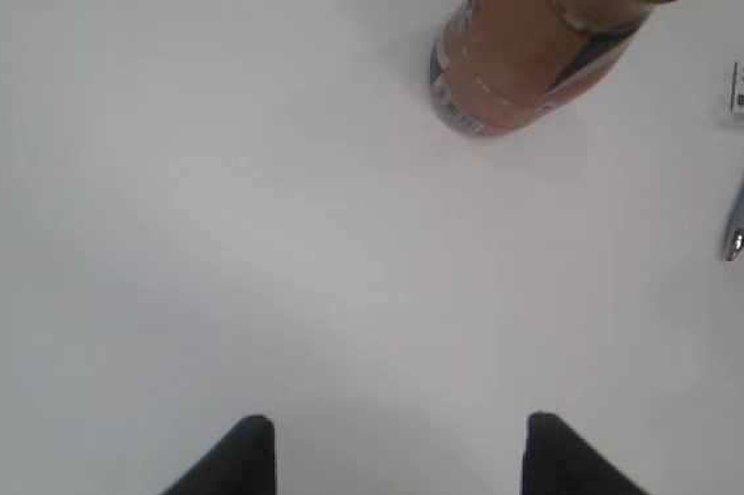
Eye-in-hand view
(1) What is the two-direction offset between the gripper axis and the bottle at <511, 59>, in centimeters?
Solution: right 3.9 and up 6.8
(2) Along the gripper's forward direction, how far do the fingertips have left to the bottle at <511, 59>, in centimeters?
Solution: 13.3
